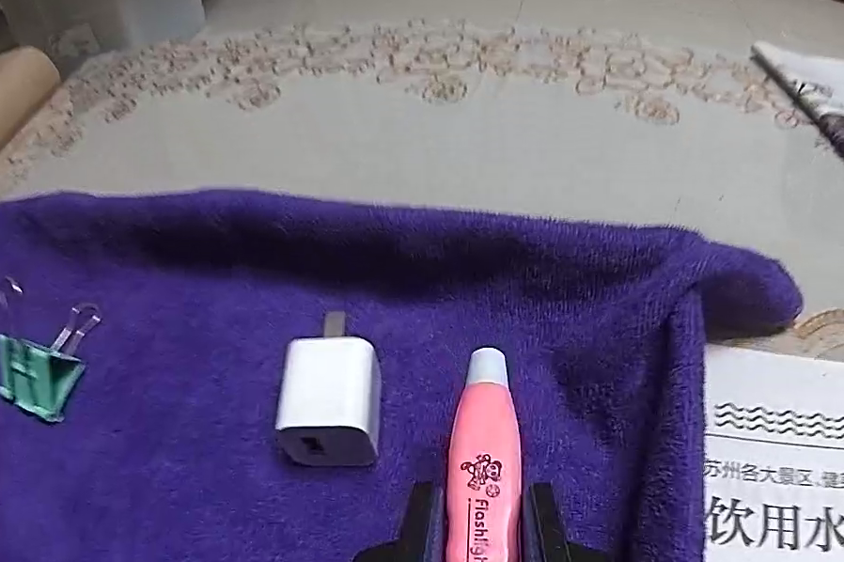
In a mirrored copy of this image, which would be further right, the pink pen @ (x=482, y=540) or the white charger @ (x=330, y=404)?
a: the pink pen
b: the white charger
b: the white charger
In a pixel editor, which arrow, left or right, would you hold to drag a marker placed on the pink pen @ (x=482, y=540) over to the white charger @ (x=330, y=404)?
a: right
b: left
b: left
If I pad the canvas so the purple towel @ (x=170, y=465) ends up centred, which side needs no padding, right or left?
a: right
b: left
a: right
